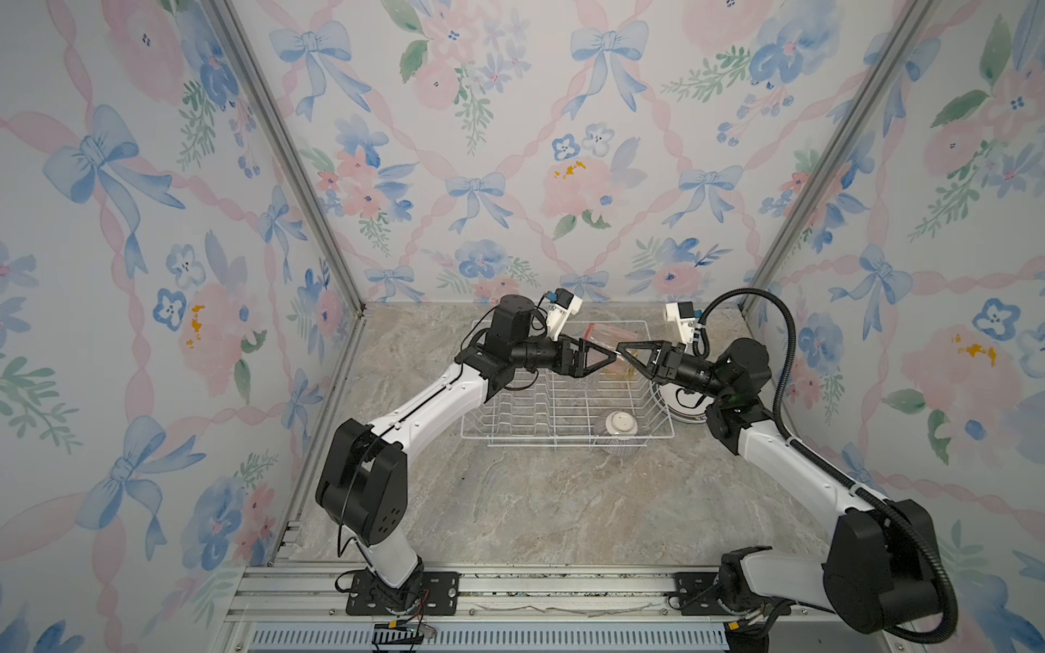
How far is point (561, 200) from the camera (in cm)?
100.3
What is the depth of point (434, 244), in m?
1.096
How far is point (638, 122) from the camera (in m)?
0.868
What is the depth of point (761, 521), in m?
0.844
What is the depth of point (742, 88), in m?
0.815
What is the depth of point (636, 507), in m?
0.861
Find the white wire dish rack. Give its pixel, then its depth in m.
(618, 398), 1.027 m
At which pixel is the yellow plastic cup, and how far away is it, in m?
(626, 373), 0.709 m
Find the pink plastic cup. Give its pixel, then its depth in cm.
(605, 335), 116.6 cm
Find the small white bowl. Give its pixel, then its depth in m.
(619, 423), 0.902 m
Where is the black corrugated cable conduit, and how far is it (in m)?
(860, 491), 0.455 m
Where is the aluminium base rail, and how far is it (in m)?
(266, 594), 0.767 m
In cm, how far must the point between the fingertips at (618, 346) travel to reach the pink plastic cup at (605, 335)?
45.4
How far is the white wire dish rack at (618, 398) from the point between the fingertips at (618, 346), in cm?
34.3
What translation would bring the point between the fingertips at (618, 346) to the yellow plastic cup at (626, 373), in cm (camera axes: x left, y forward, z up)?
-1.3, -0.9, -4.7
